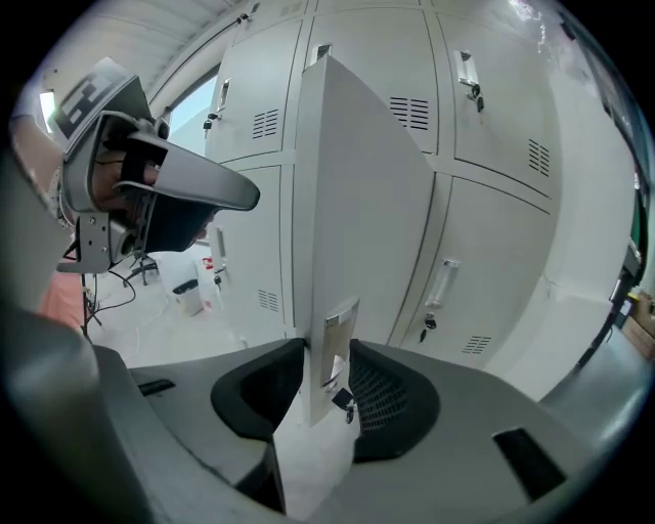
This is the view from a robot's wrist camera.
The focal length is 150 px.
<question>How far does point (202, 332) sit from point (246, 331)?
a: 112 cm
b: 17 cm
c: 60 cm
d: 32 cm</question>
<answer>c</answer>
<question>Does point (246, 331) or point (230, 259) sit farther from the camera?
a: point (230, 259)
b: point (246, 331)</question>
<answer>b</answer>
<question>Would point (440, 267) be more than 20 cm from the camera in this shot?
a: No
b: Yes</question>
<answer>b</answer>
